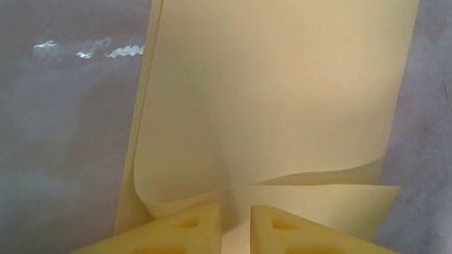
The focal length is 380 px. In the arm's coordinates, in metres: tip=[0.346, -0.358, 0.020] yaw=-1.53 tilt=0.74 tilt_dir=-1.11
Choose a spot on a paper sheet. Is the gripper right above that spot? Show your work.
Paper sheet: at (270, 89)
Going straight down, the gripper lands at: (226, 215)
Offset right in the image ≈ 0.014 m
Offset up in the image ≈ 0.031 m
Image right, in the arm's axes = (cos(yaw), sin(yaw)) = (cos(-1.53), sin(-1.53)) = (0.041, -0.999)
Image up, in the arm's axes = (-sin(yaw), cos(yaw)) = (0.999, 0.041)
Move = offset right × image right + offset up × image up = 0.014 × (0.041, -0.999) + 0.031 × (0.999, 0.041) = (0.032, -0.013) m
New position = tip + move = (0.346, -0.358) + (0.032, -0.013) = (0.378, -0.371) m
Length of the move = √(0.032² + (-0.013)²) = 0.035 m
Lined up (within 0.02 m)? 0.035 ≥ 0.02, so no
